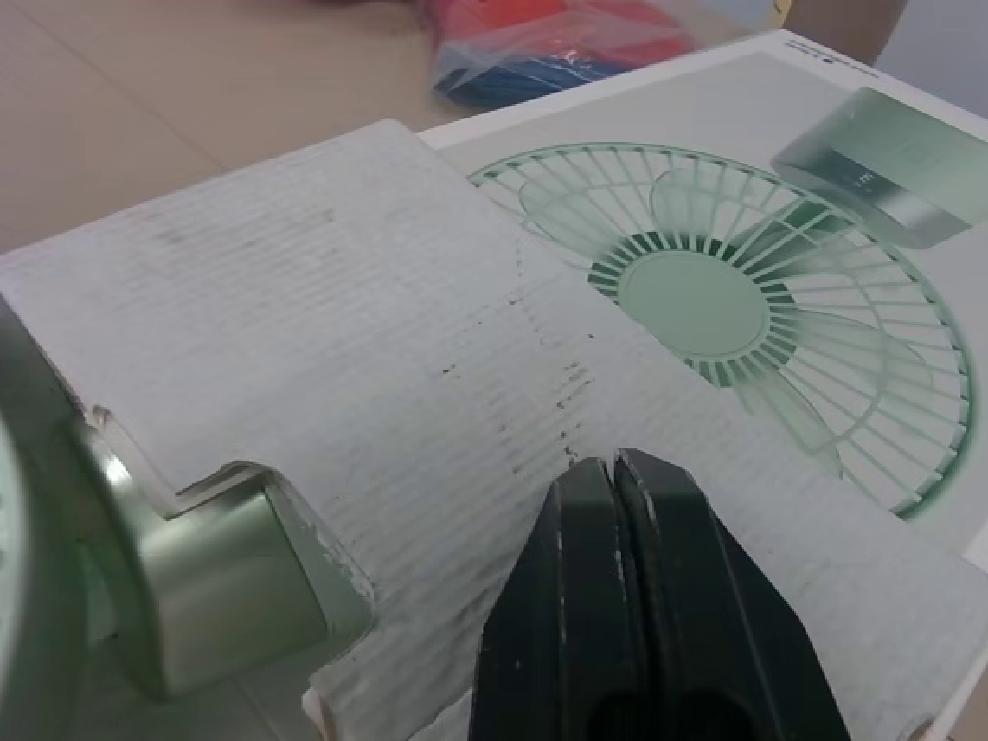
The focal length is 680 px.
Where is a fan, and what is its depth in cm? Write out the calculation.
Location: (763, 284)
Edges: (574, 145), (968, 437)
Span in pixels = sqrt((968 - 574)^2 + (437 - 145)^2) = 490 px
True span: about 10.7 cm
Depth = focal length * true span / span in pixels = 680 * 10.7 / 490 = 14.8 cm
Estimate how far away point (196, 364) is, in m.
0.11
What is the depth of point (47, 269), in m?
0.11
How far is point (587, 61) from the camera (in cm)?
34.3
